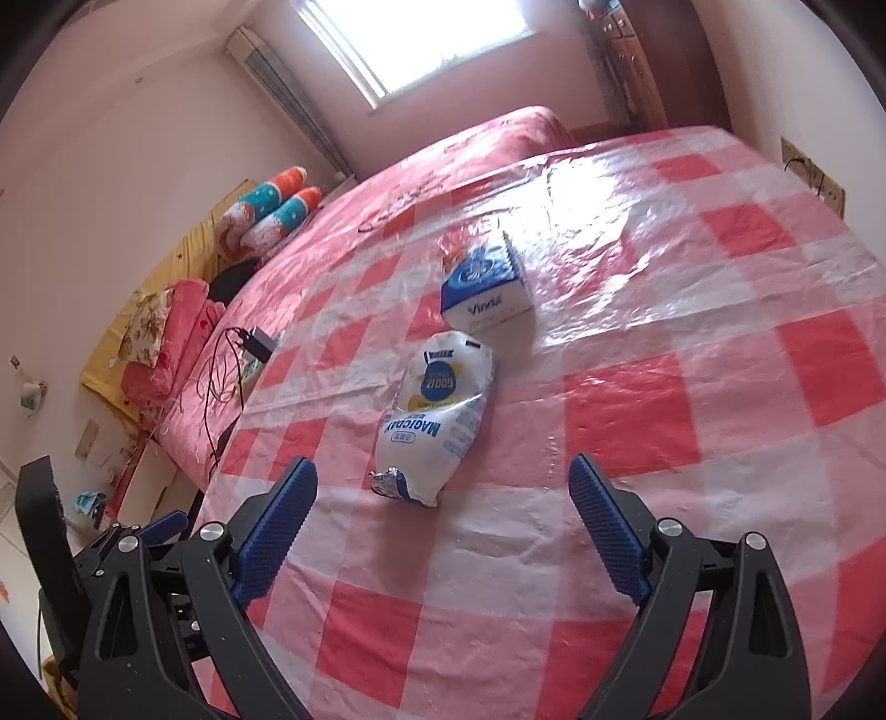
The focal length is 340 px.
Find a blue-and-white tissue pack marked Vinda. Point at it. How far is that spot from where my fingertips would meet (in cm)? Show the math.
Where the fingertips would meet: at (449, 461), depth ~ 12.9 cm
Blue-and-white tissue pack marked Vinda: at (488, 288), depth ~ 19.3 cm
Forward = object depth - fingertip depth = 19.3 - 12.9 = 6.4 cm
Right of the fingertips ~ 2.3 cm
Down from the fingertips ~ -8.2 cm
Total distance = sqrt(forward**2 + right**2 + down**2) = sqrt(6.4**2 + 2.3**2 + (-8.2)**2) = 10.7 cm
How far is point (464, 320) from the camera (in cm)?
20.6
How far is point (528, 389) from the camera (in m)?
0.166
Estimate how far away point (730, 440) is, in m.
0.095
